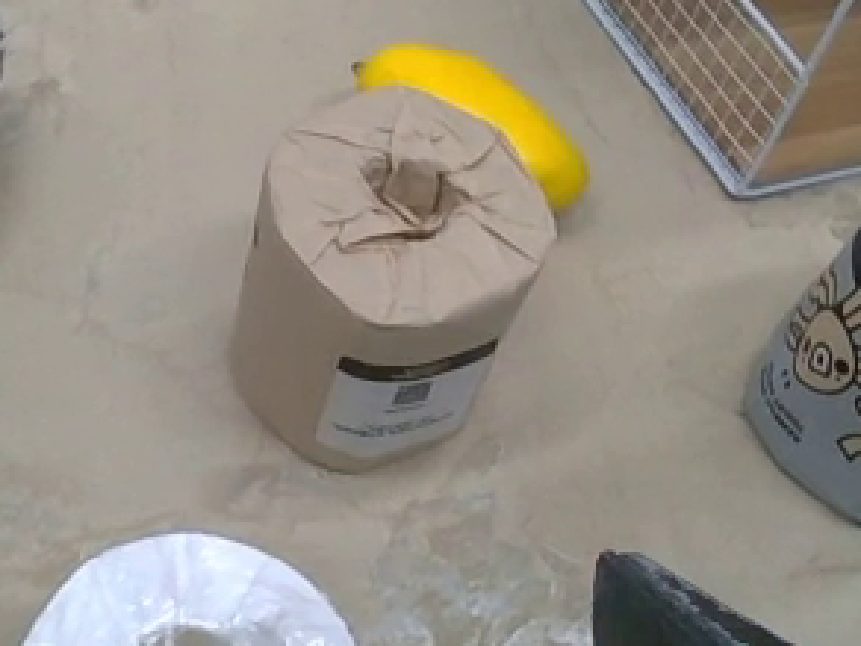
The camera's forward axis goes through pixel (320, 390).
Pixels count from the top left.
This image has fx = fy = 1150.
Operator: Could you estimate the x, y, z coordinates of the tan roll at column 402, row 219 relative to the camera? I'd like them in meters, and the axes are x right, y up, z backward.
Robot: (0.030, 0.061, -0.413)
